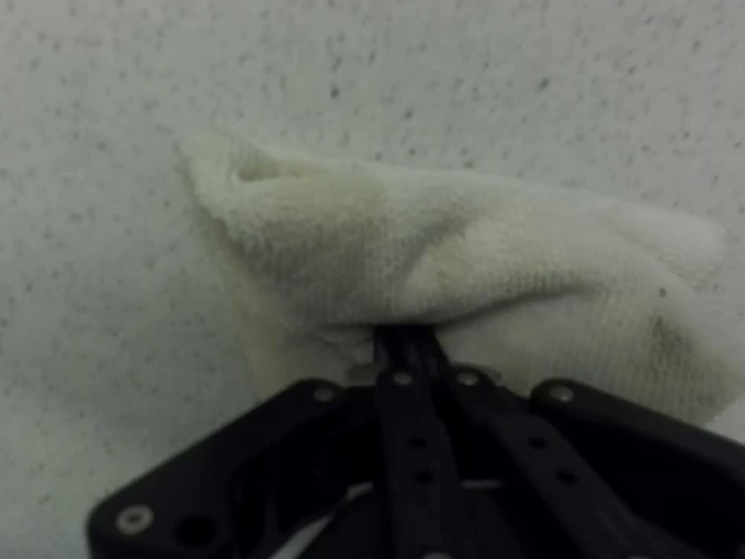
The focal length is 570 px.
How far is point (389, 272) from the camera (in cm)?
14.6
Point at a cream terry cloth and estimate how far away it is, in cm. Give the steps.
Position in the image: (551, 274)
Endpoints: (219, 262), (694, 291)
Size in the image = √((694 − 219)² + (291 − 262)²) = 476 px
Physical size ≈ 12.7 cm
Distance from the camera = focal length × physical size ÷ size in the image = 570 × 12.7 ÷ 476 = 15.2 cm
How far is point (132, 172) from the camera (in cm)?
15.1
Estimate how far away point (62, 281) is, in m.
0.161
